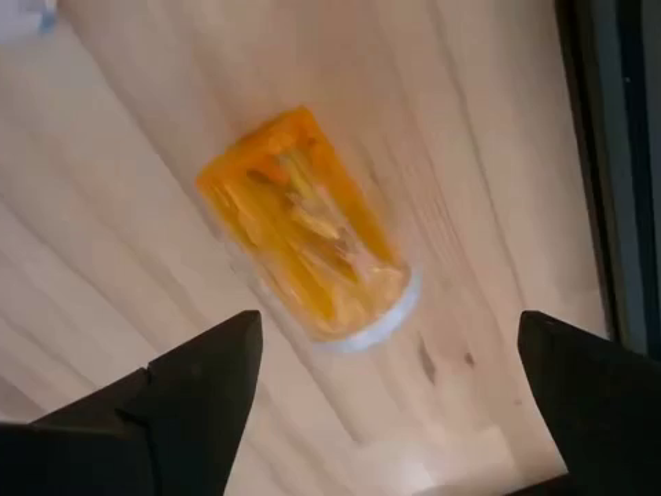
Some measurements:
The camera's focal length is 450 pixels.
is the spot at x=316, y=358 further away than 10 centimetres from cam
Write 1 for yes and 0 for no. -> 1
Please report the distance between the lens and the spot at x=262, y=274. Measure in cm. -> 17.6
what depth is the spot at x=300, y=313 at
Measure in cm. -> 17.8
The spot at x=200, y=397 further away than the spot at x=39, y=76? Write 1 for yes and 0 for no. -> 0
I want to know how far the spot at x=430, y=255 is from the camera. Measure in cm. -> 17.7
Give me the range from the camera to the spot at x=521, y=200. Measure in cm. -> 16.8
Measure the straight-line distance from the spot at x=300, y=313 to the spot at x=200, y=397. Measure in cm. -> 10.5
